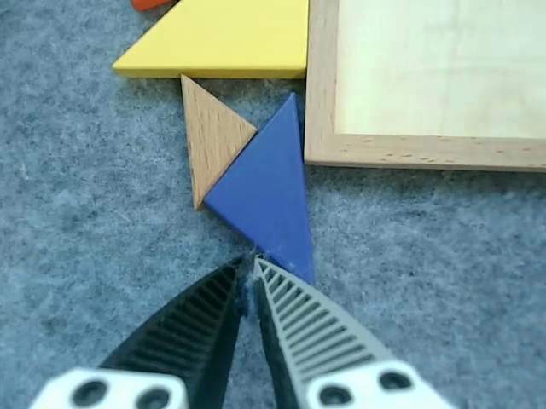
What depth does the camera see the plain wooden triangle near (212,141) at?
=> Close to 13.0 cm.
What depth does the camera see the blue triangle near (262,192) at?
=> Close to 12.7 cm.
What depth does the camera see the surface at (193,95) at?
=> Close to 13.2 cm.
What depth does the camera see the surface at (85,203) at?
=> Close to 14.1 cm.
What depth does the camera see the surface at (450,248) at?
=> Close to 12.8 cm.
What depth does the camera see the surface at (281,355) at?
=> Close to 8.6 cm.
